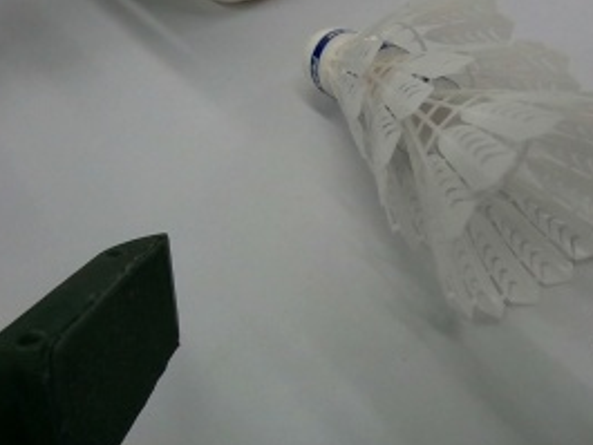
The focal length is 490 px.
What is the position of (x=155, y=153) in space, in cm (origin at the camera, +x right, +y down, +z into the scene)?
(-5.8, -2.9, 21.1)

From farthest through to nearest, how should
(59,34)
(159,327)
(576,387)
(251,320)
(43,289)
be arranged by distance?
(59,34)
(43,289)
(251,320)
(576,387)
(159,327)

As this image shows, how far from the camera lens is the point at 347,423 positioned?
0.412ft

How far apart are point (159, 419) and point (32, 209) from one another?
11.5 cm

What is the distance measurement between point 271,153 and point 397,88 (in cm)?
7.8

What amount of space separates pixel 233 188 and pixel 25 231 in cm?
8.6

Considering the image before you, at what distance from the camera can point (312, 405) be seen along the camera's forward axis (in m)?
0.13

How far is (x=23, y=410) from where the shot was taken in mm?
63

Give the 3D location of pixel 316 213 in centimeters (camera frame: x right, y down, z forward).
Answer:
(0.7, -0.3, 16.9)

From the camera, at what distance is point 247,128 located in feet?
0.67

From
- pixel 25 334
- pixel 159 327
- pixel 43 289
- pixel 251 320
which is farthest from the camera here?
pixel 43 289

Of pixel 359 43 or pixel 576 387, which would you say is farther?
pixel 359 43

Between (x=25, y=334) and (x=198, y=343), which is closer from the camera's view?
(x=25, y=334)

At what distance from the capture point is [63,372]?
64mm

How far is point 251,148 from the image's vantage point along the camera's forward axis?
0.644 feet

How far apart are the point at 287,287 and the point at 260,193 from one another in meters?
0.04

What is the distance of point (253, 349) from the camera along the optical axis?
14.6 cm

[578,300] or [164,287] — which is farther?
[578,300]

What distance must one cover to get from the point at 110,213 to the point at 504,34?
0.506ft

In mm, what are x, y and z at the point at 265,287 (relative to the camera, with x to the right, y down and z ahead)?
(-10, 21, 157)

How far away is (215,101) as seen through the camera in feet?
0.72

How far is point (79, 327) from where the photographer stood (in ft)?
0.22

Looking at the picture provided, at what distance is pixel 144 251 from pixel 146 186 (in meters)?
0.12
